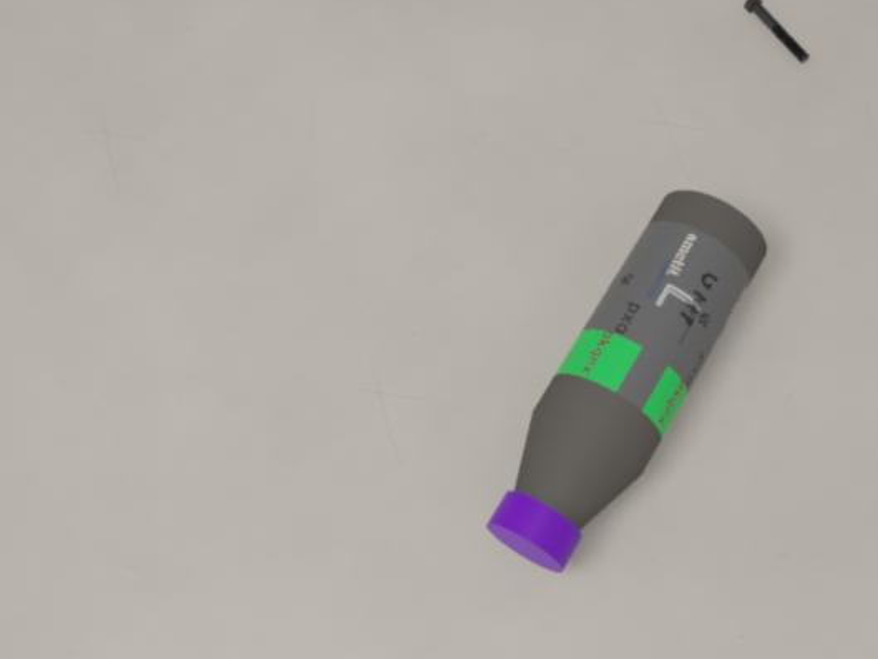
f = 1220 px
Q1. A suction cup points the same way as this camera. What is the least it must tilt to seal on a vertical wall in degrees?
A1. 67

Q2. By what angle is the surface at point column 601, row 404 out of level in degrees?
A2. 0

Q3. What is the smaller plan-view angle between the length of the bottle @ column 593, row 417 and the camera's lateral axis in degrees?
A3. 58

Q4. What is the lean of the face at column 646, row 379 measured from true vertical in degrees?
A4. 67

